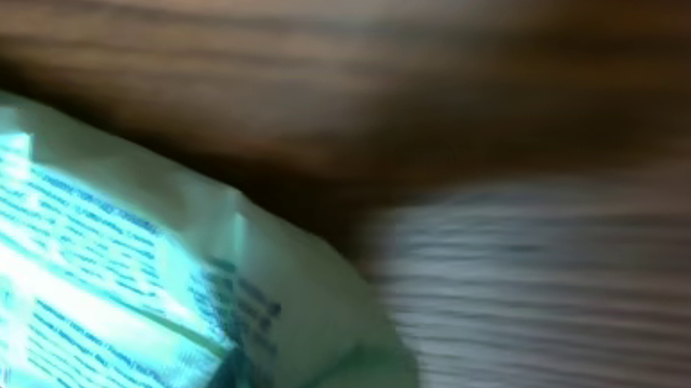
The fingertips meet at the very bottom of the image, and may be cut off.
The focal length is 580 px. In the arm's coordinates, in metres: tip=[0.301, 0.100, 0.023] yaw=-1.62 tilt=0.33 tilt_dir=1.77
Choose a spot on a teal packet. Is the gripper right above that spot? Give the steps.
Teal packet: at (170, 322)
Spot straight below the gripper: (323, 265)
Gap right in the picture ~ -0.028 m
Gap up in the picture ~ -0.008 m
Picture right, in the arm's axes = (cos(yaw), sin(yaw)) = (cos(-1.62), sin(-1.62)) = (-0.049, -0.999)
Picture up, in the arm's axes = (-sin(yaw), cos(yaw)) = (0.999, -0.049)
Move = gap right * picture right + gap up * picture up = -0.028 * (-0.049, -0.999) + (-0.008) * (0.999, -0.049) = (-0.007, 0.028) m
New position = tip + move = (0.301, 0.100) + (-0.007, 0.028) = (0.294, 0.128) m
Distance to move = sqrt((-0.007)**2 + 0.028**2) = 0.029 m
Lined up (within 0.02 m)? 0.029 >= 0.02, so no
